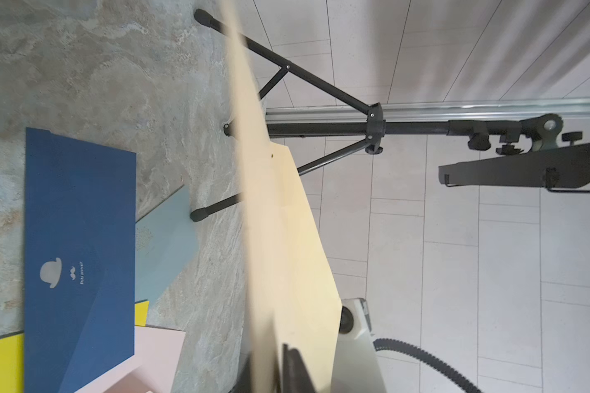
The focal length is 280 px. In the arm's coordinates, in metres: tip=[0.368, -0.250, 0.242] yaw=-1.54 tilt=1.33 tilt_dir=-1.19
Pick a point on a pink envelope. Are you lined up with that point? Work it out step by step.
Pink envelope: at (143, 375)
Going straight down, the gripper lands: left of the image
Offset right in the image ≈ 0.189 m
Offset up in the image ≈ -0.193 m
Image right, in the arm's axes = (cos(yaw), sin(yaw)) = (cos(-1.54), sin(-1.54)) = (0.031, -1.000)
Image up, in the arm's axes = (-sin(yaw), cos(yaw)) = (1.000, 0.031)
Move = offset right × image right + offset up × image up = 0.189 × (0.031, -1.000) + (-0.193) × (1.000, 0.031) = (-0.187, -0.195) m
New position = tip + move = (0.368, -0.250) + (-0.187, -0.195) = (0.181, -0.445) m
Length of the move = √((-0.187)² + (-0.195)²) = 0.270 m
Lined up (within 0.02 m)? 0.270 ≥ 0.02, so no
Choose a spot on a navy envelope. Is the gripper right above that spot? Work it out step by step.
Navy envelope: at (79, 211)
Going straight down, the gripper lands: left of the image
Offset right in the image ≈ 0.117 m
Offset up in the image ≈ 0.020 m
Image right, in the arm's axes = (cos(yaw), sin(yaw)) = (cos(-1.54), sin(-1.54)) = (0.031, -1.000)
Image up, in the arm's axes = (-sin(yaw), cos(yaw)) = (1.000, 0.031)
Move = offset right × image right + offset up × image up = 0.117 × (0.031, -1.000) + 0.020 × (1.000, 0.031) = (0.024, -0.116) m
New position = tip + move = (0.368, -0.250) + (0.024, -0.116) = (0.392, -0.366) m
Length of the move = √(0.024² + (-0.116)²) = 0.118 m
Lined up (within 0.02 m)? 0.118 ≥ 0.02, so no
